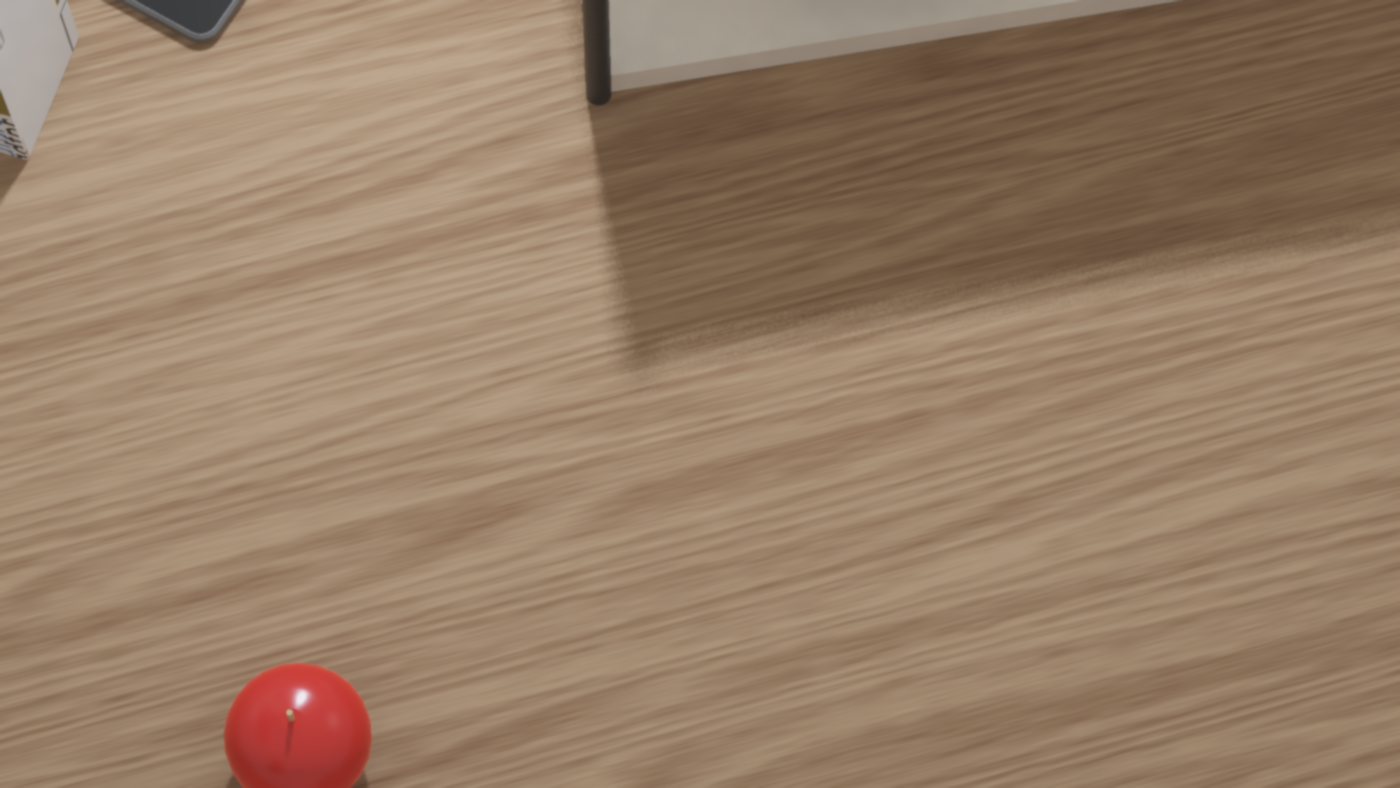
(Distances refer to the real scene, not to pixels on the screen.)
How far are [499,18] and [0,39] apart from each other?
0.813 ft

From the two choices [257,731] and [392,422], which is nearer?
[257,731]

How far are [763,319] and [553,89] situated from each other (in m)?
0.152

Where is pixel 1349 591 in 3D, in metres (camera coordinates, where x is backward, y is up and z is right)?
(-1.678, -0.089, 0.292)

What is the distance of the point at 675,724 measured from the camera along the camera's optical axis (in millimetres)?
1653

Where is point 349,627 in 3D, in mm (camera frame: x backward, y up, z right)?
(-1667, -104, -156)

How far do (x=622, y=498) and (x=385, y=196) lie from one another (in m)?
0.185

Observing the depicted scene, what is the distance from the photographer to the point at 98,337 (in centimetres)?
171.4

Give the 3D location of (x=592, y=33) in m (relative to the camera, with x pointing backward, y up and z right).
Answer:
(-1.684, 0.163, -0.048)

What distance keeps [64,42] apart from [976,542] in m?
0.485

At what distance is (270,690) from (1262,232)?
509 millimetres

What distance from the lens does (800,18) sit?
1754mm

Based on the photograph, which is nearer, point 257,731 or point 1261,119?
point 257,731

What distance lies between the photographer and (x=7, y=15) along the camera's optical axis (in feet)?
5.406

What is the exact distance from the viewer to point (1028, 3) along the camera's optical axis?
5.767 feet

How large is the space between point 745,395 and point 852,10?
0.194 meters

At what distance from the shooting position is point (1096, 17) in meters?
1.775

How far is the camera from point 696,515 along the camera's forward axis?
1.687 meters

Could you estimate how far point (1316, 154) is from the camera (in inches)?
68.97

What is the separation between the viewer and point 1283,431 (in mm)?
1704
